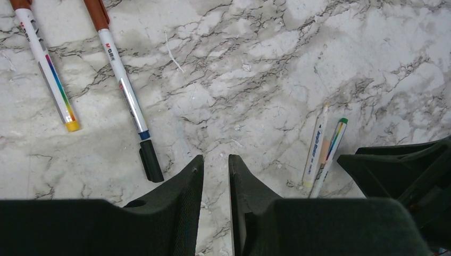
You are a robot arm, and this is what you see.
<question>If the cap at pixel (149,159) switched sides relative to the gripper, would it end up on the camera's left?</question>
<answer>No</answer>
<question>Is the cap at pixel (149,159) most distant from the right or left edge of the photo?</question>
<answer>Right</answer>
<question>If the right side of the image is trimmed away right up to the gripper, is the finished pen at pixel (98,21) removed?</question>
<answer>No</answer>
